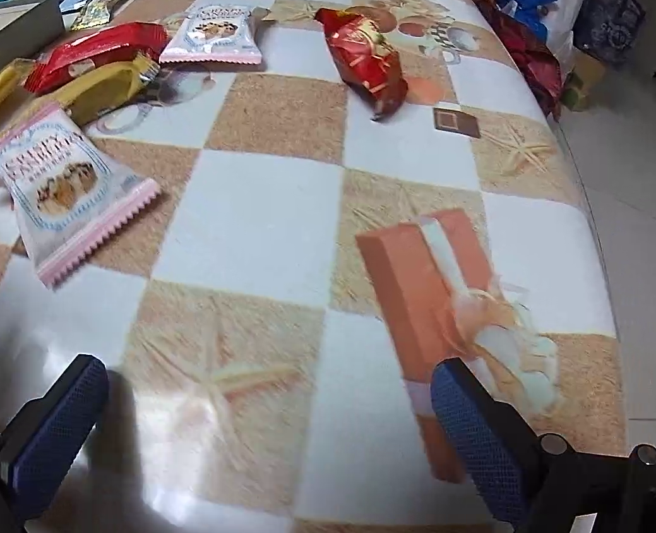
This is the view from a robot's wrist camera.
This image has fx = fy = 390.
Q1. Is the cookie bag located at (62,189) less than 200mm from the camera?
A1. yes

Q2. How far from the camera would you say the red snack bag located at (364,60) is (mm)? A rough figure will do.
A2. 164

Q3. Which is farther away in this picture, the surface at (449,501) or the surface at (103,278)?
A3. surface at (103,278)

Q4. Would you say the surface at (256,201) or the surface at (439,41) is farther from the camera?
A4. surface at (439,41)

Q5. I'd like the distance from the camera to the surface at (339,434). (in mm) A rough figure will do.
A5. 106

Q6. Camera-to-surface at (214,239) range (mm)? A rough figure will do.
A6. 134

Q7. What distance separates the surface at (353,280) from the camera (mm)? A rough figure will do.
A7. 133

Q8. Tell me the distance between the cookie bag located at (62,189) and the red snack bag located at (364,60). (in mm) A rough figure will do.
A8. 142

